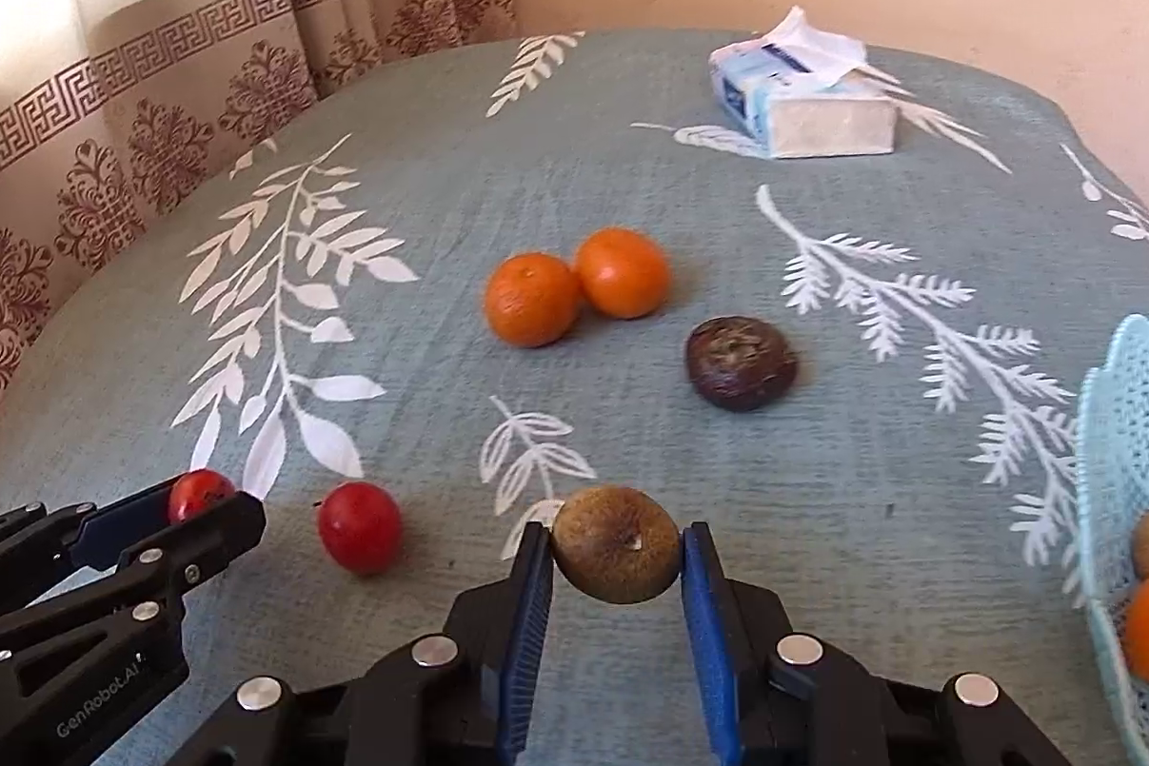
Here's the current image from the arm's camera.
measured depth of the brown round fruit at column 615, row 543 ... 112 mm
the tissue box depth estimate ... 308 mm
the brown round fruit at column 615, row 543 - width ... 26 mm
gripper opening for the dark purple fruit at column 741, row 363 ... 41 mm
